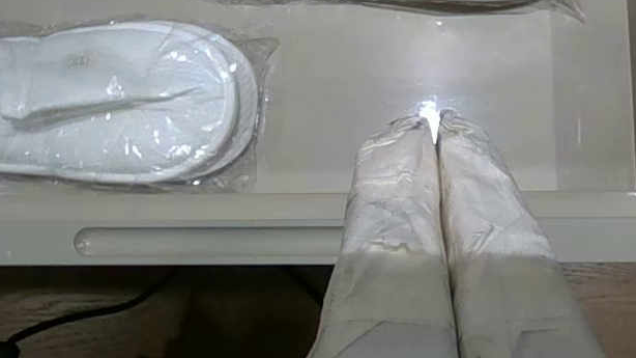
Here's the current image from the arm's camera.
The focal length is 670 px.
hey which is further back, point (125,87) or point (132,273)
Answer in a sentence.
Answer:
Point (132,273) is deeper.
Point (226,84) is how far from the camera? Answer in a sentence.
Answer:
It's 467 millimeters away.
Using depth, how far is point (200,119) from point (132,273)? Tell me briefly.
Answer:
Straight line: 489 millimeters.
